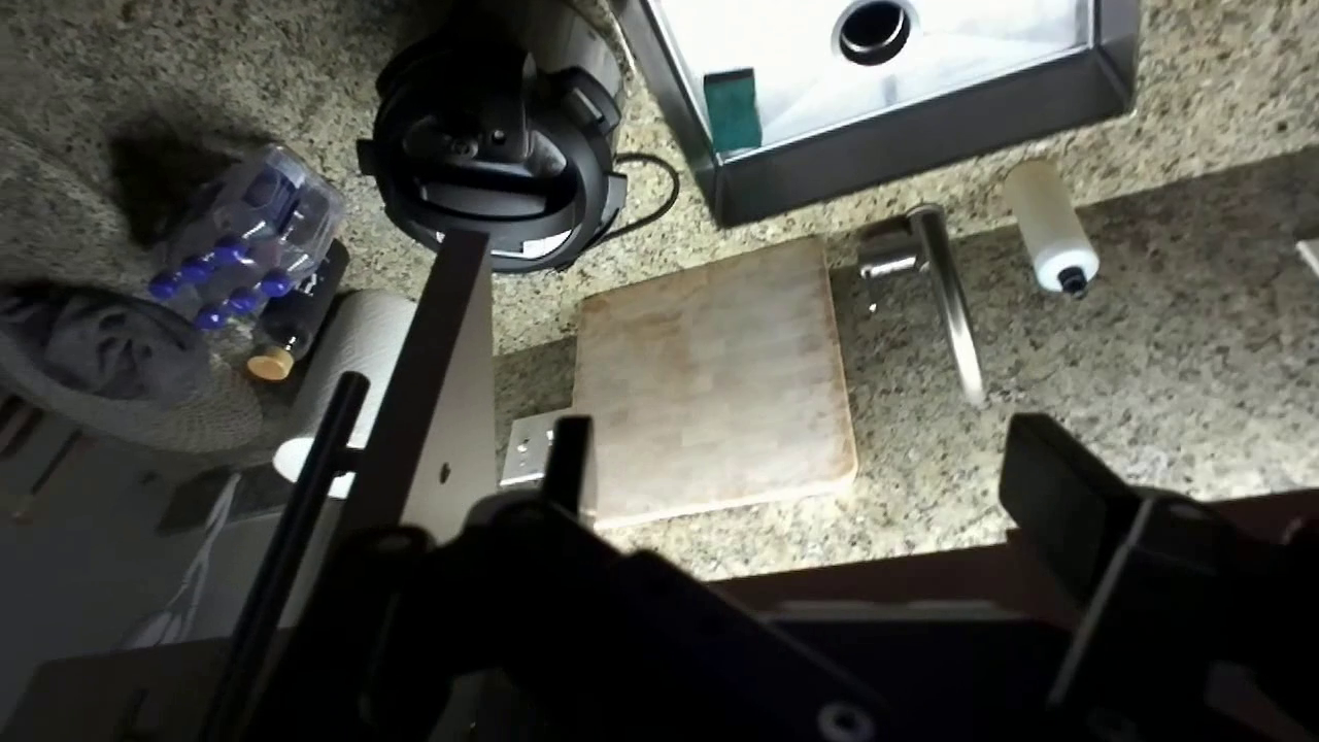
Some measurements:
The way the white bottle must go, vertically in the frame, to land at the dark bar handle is down.
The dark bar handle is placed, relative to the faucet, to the left in this shot.
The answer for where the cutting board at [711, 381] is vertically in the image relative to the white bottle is down.
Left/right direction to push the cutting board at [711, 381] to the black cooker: left.
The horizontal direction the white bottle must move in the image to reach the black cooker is left.
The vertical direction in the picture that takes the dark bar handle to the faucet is up.
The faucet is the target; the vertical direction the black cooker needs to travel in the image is down.
